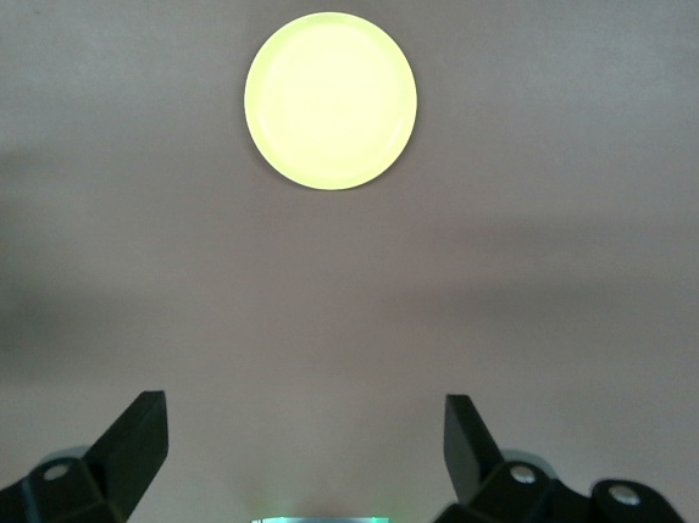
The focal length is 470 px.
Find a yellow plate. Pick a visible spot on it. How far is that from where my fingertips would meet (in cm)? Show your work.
Where the fingertips would meet: pixel (311, 406), depth ≈ 16.4 cm
Yellow plate: pixel (329, 100), depth ≈ 51.4 cm
Forward = object depth - fingertip depth = 51.4 - 16.4 = 35.0 cm
Right of the fingertips ≈ -0.3 cm
Down from the fingertips ≈ -20.6 cm
Distance = √(forward² + right² + down²) = √(35.0² + (-0.3)² + (-20.6)²) = 40.6 cm
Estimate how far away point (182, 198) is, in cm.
54.1
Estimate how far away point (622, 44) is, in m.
0.511
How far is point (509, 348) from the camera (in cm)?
58.8
